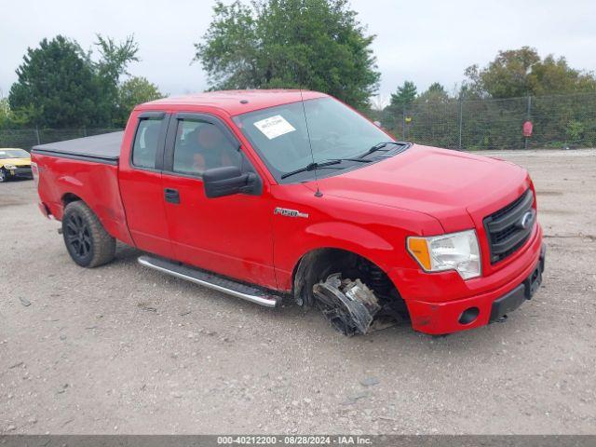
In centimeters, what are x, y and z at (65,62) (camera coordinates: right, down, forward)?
(-1383, -956, 3111)

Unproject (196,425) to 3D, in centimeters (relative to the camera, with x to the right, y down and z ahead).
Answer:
(-62, 122, 315)

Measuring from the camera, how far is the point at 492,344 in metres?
3.78

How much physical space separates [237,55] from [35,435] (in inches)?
1036

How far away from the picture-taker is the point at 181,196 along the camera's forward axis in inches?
180

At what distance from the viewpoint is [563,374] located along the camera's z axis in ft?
11.0

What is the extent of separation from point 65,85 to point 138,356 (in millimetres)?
30764

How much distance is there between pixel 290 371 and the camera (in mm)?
3682

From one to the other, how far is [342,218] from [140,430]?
183 cm

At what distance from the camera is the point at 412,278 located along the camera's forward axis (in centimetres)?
329

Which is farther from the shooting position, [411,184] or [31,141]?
[31,141]

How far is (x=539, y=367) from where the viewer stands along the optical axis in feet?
11.3

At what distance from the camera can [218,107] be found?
4402 millimetres

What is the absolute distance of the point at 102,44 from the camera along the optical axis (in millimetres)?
37000

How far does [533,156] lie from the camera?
16.6 meters

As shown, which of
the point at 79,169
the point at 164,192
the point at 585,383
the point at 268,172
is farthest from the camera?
the point at 79,169

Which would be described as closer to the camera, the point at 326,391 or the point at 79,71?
the point at 326,391

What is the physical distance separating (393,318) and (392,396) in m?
0.78

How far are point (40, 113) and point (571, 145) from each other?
26.7m

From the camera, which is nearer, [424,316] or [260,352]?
[424,316]

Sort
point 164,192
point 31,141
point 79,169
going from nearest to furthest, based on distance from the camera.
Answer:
1. point 164,192
2. point 79,169
3. point 31,141

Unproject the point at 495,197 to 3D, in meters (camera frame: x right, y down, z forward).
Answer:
(1.30, -0.17, 3.44)

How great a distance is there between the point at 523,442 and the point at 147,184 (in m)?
3.67
